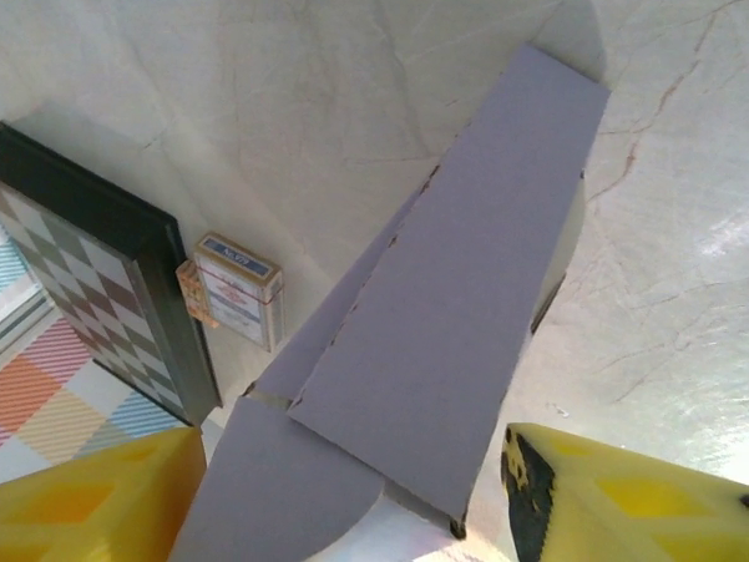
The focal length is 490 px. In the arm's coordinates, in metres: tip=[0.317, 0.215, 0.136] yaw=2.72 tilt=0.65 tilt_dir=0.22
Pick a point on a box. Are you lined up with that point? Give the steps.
Box: pixel (243, 282)
Going straight down, the gripper lands at: (542, 132)
Error right in the picture ~ -0.144 m
Error up in the picture ~ -0.145 m
Picture right, in the arm's axes = (cos(yaw), sin(yaw)) = (cos(2.72), sin(2.72)) = (-0.912, 0.409)
Picture up, in the arm's axes = (-sin(yaw), cos(yaw)) = (-0.409, -0.912)
Move = error right * picture right + error up * picture up = -0.144 * (-0.912, 0.409) + (-0.145) * (-0.409, -0.912) = (0.191, 0.073) m
Goal = tip + move = (0.317, 0.215) + (0.191, 0.073) = (0.508, 0.288) m
Distance to move = sqrt(0.191**2 + 0.073**2) = 0.204 m
Lined up (within 0.02 m)? 0.204 >= 0.02, so no
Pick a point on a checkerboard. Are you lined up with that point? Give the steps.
Checkerboard: pixel (85, 276)
Going straight down, the gripper lands at: (542, 132)
Error right in the picture ~ -0.302 m
Error up in the picture ~ -0.206 m
Picture right, in the arm's axes = (cos(yaw), sin(yaw)) = (cos(2.72), sin(2.72)) = (-0.912, 0.409)
Picture up, in the arm's axes = (-sin(yaw), cos(yaw)) = (-0.409, -0.912)
Move = error right * picture right + error up * picture up = -0.302 * (-0.912, 0.409) + (-0.206) * (-0.409, -0.912) = (0.360, 0.064) m
Goal = tip + move = (0.317, 0.215) + (0.360, 0.064) = (0.677, 0.279) m
Distance to move = sqrt(0.360**2 + 0.064**2) = 0.366 m
Lined up (within 0.02 m)? 0.366 >= 0.02, so no
